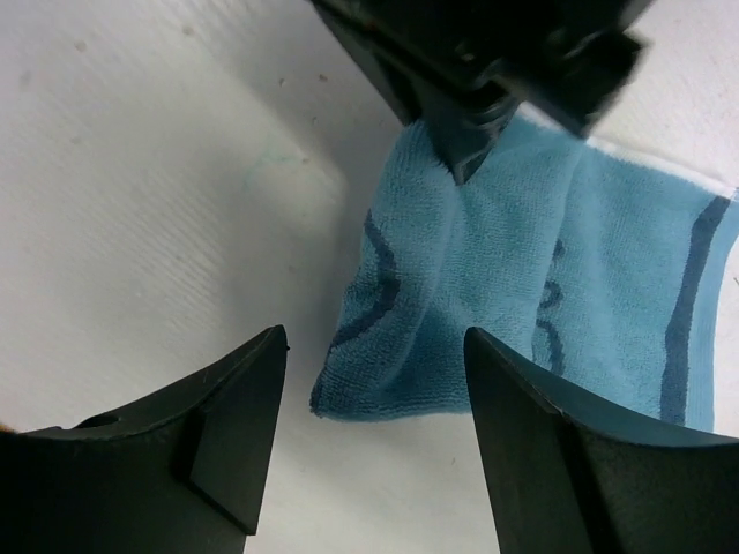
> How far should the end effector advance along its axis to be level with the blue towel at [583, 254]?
To be level with the blue towel at [583, 254], the gripper must still advance 2.1 in.
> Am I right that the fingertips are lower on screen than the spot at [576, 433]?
No.
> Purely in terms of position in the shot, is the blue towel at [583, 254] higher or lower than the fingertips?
In the shot, the blue towel at [583, 254] appears higher than the fingertips.
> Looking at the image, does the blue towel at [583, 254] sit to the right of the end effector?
Yes.
